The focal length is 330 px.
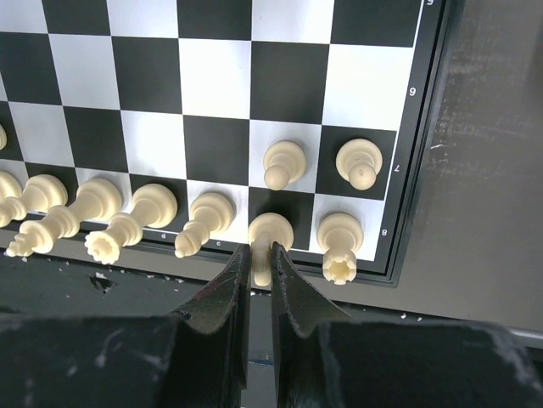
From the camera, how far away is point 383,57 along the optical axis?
144 mm

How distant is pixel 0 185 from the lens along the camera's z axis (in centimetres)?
20.1

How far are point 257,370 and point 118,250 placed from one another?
16.3 centimetres

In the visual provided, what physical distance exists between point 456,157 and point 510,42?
5.5 centimetres

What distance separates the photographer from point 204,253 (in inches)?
7.90

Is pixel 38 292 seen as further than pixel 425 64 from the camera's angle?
Yes

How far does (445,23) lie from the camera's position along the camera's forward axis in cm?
13.3

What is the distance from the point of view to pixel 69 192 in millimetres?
204

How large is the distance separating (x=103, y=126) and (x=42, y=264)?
0.149 metres

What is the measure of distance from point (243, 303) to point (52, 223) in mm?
119

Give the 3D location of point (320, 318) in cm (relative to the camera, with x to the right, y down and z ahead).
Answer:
(1.1, 2.5, 7.5)

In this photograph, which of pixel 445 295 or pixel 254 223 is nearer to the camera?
pixel 254 223

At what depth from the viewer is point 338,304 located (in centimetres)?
22.3

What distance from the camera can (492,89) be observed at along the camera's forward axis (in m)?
0.158

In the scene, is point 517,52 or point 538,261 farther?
point 538,261

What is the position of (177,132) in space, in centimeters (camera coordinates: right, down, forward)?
(-4.9, -3.9, 17.4)

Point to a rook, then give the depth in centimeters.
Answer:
(339, 242), 16.1 centimeters

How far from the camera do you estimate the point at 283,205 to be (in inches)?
7.07
